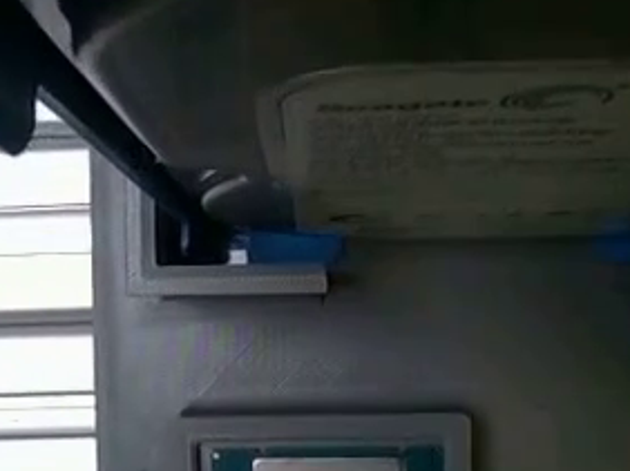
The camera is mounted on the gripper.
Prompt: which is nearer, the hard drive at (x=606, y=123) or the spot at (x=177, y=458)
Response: It looks like the hard drive at (x=606, y=123) is nearer.

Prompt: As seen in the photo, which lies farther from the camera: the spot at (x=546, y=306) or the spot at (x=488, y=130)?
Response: The spot at (x=546, y=306) sits farther back.

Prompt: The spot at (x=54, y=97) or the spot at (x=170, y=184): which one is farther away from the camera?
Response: I'd go with the spot at (x=170, y=184).

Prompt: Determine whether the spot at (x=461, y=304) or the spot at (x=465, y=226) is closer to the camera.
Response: The spot at (x=465, y=226), by the look of it.

